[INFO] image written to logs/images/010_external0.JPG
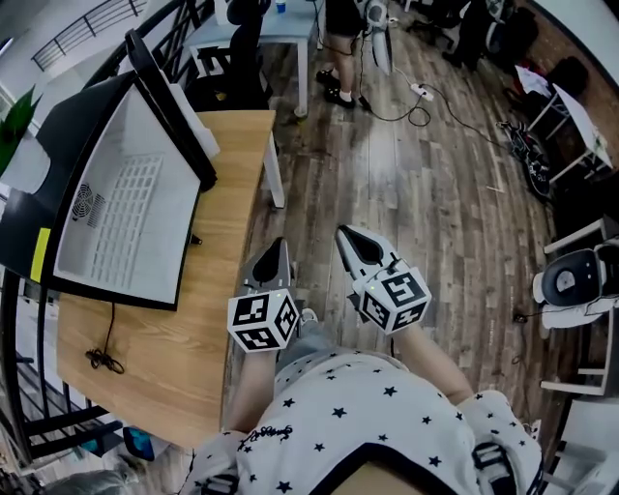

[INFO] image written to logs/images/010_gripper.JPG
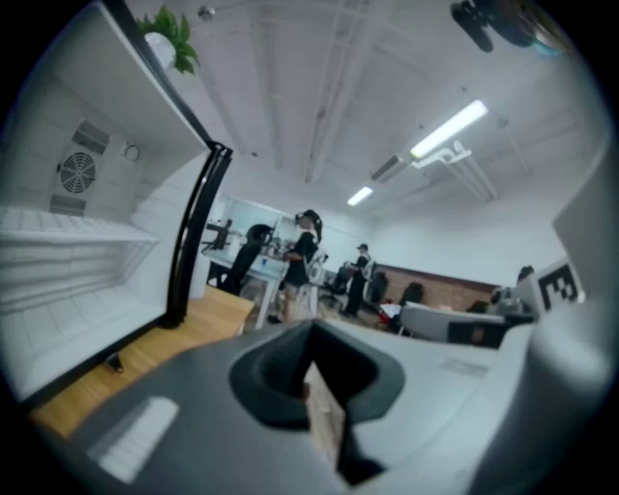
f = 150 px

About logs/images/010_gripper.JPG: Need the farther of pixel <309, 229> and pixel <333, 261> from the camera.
Pixel <333, 261>.
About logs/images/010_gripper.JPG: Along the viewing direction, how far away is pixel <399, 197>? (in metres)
3.30 meters.
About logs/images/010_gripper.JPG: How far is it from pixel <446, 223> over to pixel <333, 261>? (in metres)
3.28 meters.
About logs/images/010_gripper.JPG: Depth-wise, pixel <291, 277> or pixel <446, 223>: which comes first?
Pixel <291, 277>.
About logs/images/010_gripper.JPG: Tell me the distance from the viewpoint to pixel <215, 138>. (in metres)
2.98 meters.
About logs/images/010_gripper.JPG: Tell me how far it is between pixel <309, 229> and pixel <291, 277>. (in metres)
0.56 meters.
